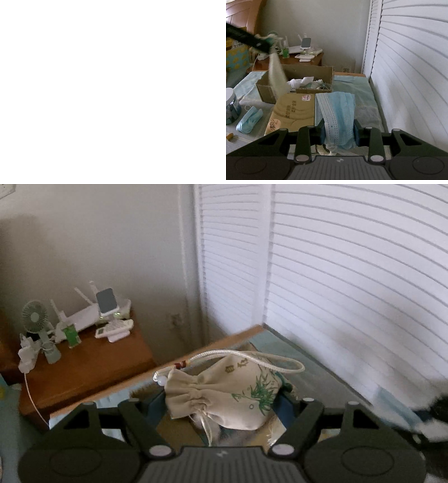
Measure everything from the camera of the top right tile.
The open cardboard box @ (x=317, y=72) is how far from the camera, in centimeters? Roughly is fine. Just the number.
43
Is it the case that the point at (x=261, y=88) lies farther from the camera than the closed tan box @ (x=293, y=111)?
Yes.
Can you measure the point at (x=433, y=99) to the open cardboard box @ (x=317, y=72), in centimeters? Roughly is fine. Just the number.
36
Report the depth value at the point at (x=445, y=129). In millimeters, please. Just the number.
109
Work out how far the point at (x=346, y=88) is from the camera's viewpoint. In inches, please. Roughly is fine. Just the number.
17
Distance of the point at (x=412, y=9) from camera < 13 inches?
Yes.
